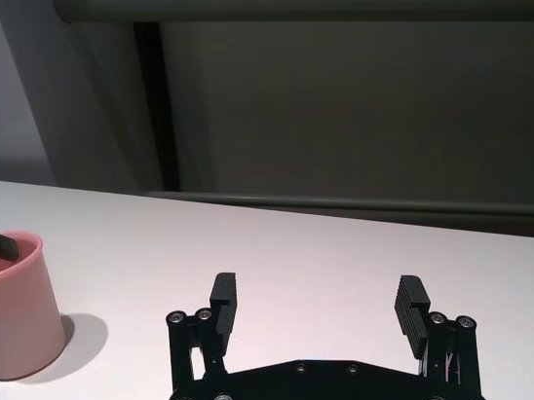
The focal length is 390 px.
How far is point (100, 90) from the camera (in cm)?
72.3
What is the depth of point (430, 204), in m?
0.759
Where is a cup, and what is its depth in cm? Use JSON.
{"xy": [19, 323], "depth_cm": 24.1}
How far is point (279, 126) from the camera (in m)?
0.888
